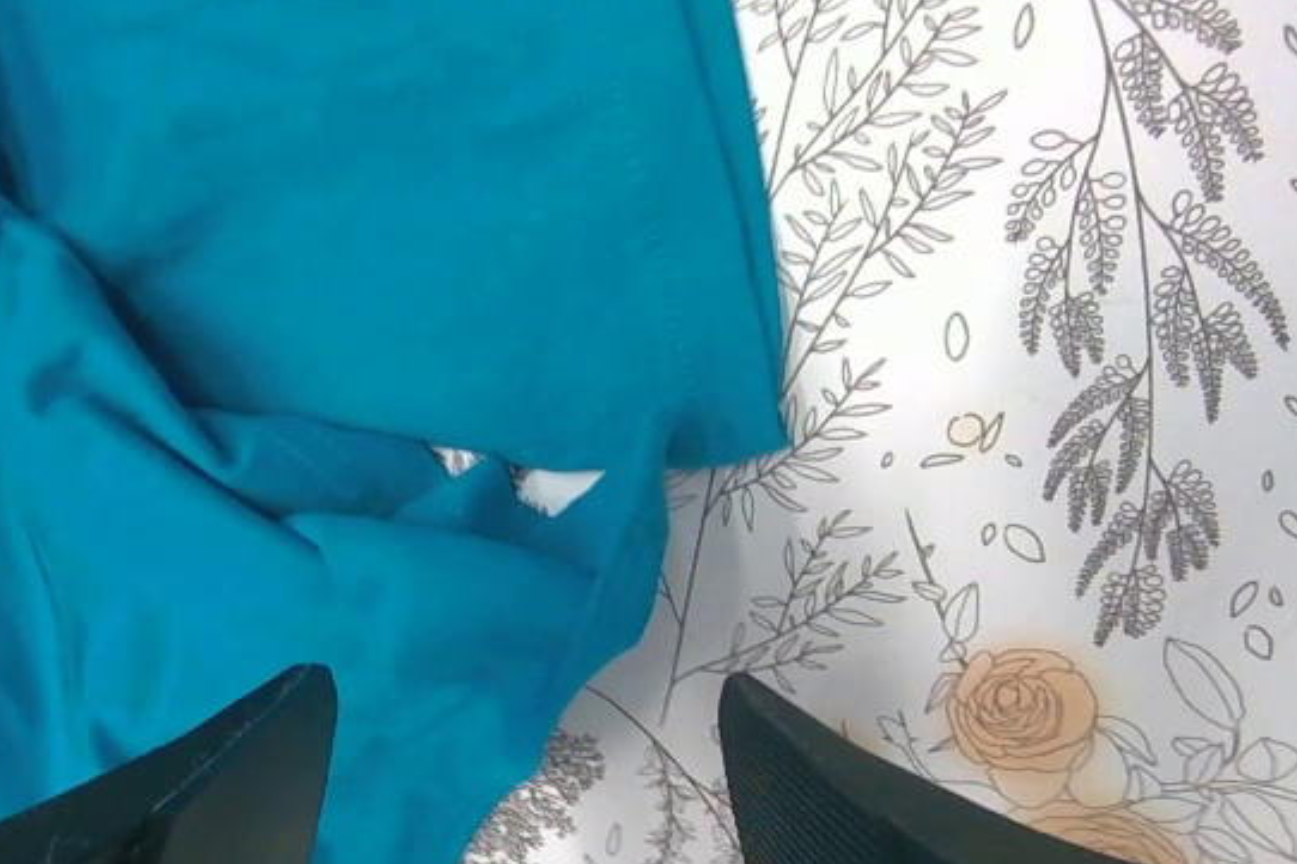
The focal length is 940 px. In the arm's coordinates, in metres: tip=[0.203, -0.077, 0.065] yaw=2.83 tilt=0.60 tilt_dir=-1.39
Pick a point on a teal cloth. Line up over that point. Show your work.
Teal cloth: pixel (156, 266)
Spot straight below the gripper: (573, 613)
Error right in the picture ≈ -0.099 m
Error up in the picture ≈ 0.060 m
Picture right, in the arm's axes = (cos(yaw), sin(yaw)) = (cos(2.83), sin(2.83)) = (-0.952, 0.307)
Picture up, in the arm's axes = (-sin(yaw), cos(yaw)) = (-0.307, -0.952)
Move = error right × picture right + error up × picture up = -0.099 × (-0.952, 0.307) + 0.060 × (-0.307, -0.952) = (0.076, -0.088) m
New position = tip + move = (0.203, -0.077) + (0.076, -0.088) = (0.279, -0.165) m
Distance to move = √(0.076² + (-0.088)²) = 0.116 m
Lined up before moving (within 0.02 m)? 0.116 ≥ 0.02, so no
